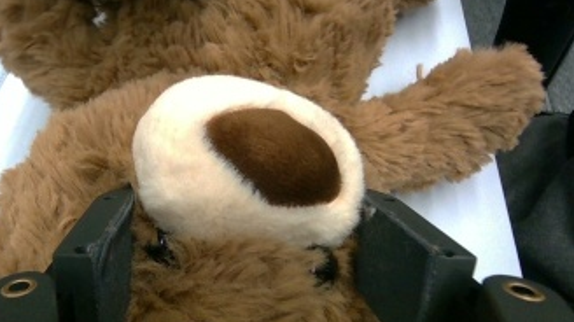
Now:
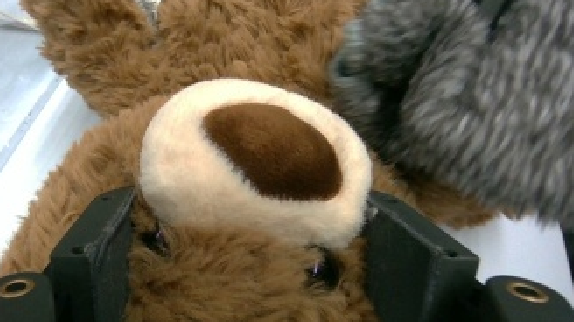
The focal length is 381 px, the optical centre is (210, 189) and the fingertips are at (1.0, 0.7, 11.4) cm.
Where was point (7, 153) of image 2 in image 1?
out of view
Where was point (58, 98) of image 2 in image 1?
[3, 98]
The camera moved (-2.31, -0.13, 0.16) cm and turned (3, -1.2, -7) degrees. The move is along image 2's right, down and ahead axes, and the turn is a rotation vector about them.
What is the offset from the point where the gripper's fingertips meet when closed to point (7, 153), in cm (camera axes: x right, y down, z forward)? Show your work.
Match in image 1: out of view, so can't triangulate
Depth by eye ≈ 24.1 cm
Right of the camera = (x − centre x) × depth ÷ focal length = (7 − 210) × 24.1 ÷ 381 = -12.8 cm
Down from the camera = (y − centre y) × depth ÷ focal length = (153 − 189) × 24.1 ÷ 381 = -2.3 cm
Offset = (right, down, depth) − fingertips = (-12.8, -2.3, 24.1) − (1.0, 0.7, 11.4) = (-13.8, -3.0, 12.7) cm
Between the fingers? no
